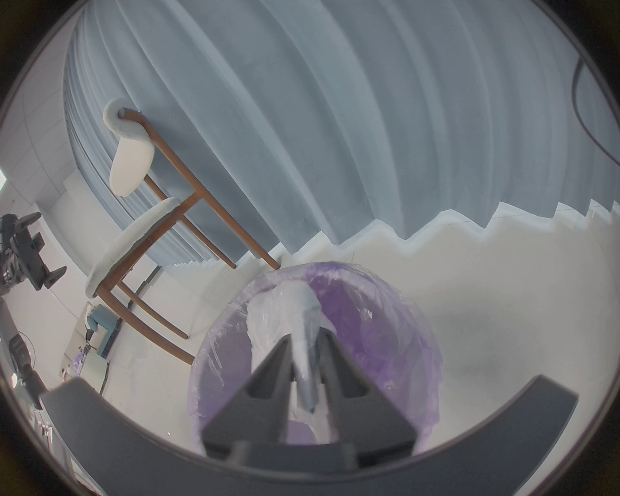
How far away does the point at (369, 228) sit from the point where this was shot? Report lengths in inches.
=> 19.6
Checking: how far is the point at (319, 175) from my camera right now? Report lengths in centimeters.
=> 37.8
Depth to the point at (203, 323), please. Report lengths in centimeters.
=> 63.1
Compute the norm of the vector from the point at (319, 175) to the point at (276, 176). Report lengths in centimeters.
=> 15.1
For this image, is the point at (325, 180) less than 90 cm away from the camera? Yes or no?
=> yes
